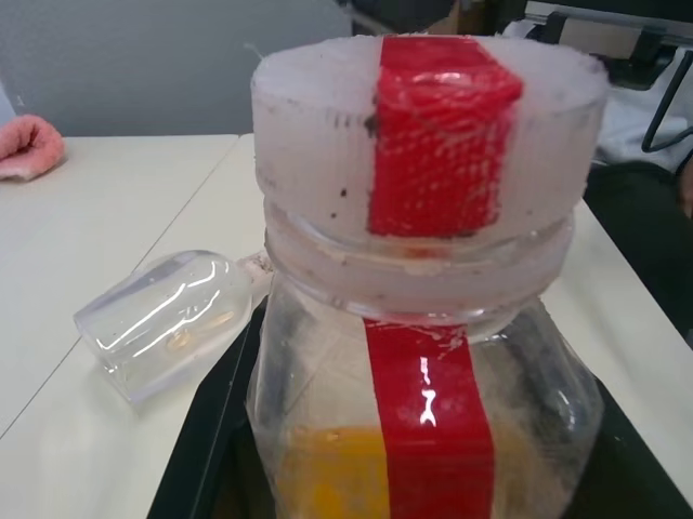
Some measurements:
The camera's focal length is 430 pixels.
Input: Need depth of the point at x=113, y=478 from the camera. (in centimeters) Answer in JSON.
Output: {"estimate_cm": 20.2}
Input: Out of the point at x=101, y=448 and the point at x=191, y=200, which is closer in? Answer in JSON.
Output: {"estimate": "point at x=101, y=448"}
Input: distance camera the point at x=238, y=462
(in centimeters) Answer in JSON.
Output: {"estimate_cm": 6.1}
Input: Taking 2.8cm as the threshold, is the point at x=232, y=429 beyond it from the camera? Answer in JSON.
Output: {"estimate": true}
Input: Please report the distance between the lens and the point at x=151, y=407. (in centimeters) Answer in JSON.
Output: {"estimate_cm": 23.2}
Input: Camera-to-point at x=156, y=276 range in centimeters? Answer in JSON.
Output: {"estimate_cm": 22.7}
